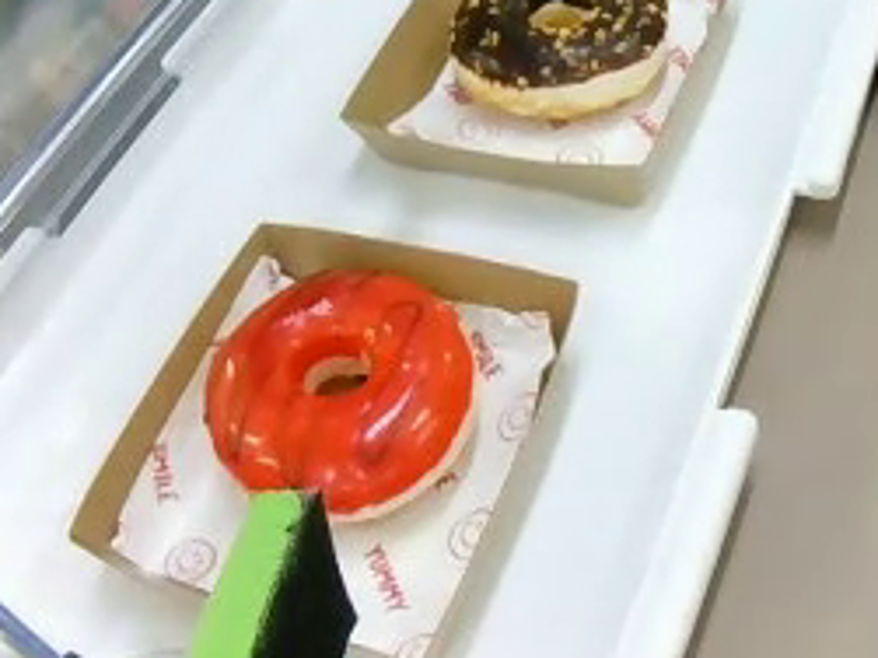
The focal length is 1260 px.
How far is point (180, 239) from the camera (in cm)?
50.2
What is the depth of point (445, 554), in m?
0.393
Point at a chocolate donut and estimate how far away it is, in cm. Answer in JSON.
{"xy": [557, 33], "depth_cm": 52.2}
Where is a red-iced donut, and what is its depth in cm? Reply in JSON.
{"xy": [341, 397], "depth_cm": 40.5}
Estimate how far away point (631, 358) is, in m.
0.441
